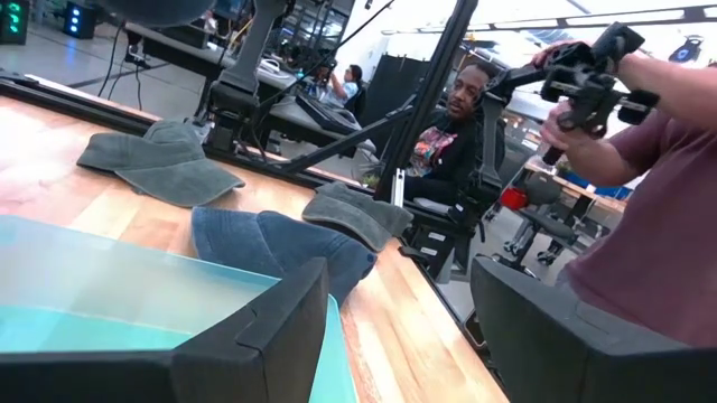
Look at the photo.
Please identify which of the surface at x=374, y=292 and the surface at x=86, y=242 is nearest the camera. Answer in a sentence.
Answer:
Of the two, the surface at x=374, y=292 and the surface at x=86, y=242, the one nearest the camera is the surface at x=86, y=242.
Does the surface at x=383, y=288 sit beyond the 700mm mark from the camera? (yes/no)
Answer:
no
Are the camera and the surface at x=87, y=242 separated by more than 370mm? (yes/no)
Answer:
no
